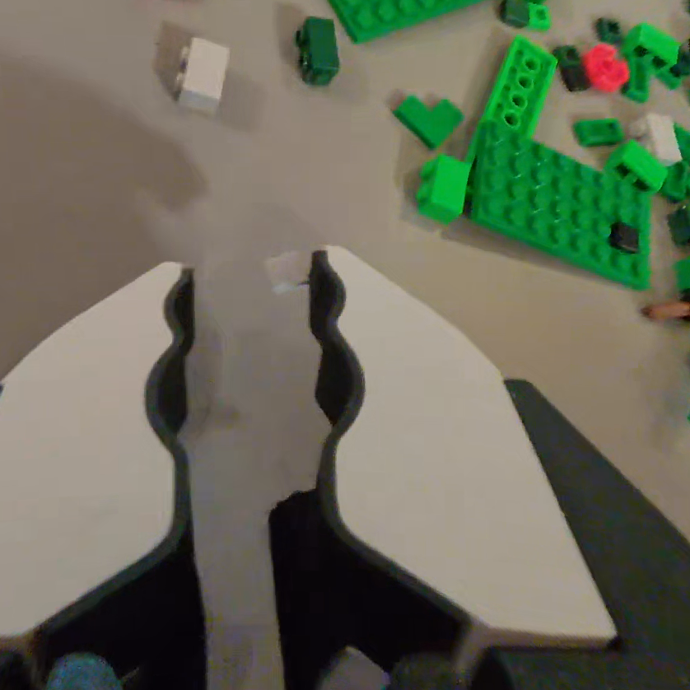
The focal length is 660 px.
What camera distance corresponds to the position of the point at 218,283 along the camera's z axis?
0.160 metres

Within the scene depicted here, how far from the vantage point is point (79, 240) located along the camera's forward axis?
0.483 ft

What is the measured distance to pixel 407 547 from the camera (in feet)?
0.241

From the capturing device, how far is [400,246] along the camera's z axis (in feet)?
0.607

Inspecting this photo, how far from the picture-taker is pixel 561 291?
20.5 cm

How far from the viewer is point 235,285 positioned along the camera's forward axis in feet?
0.530
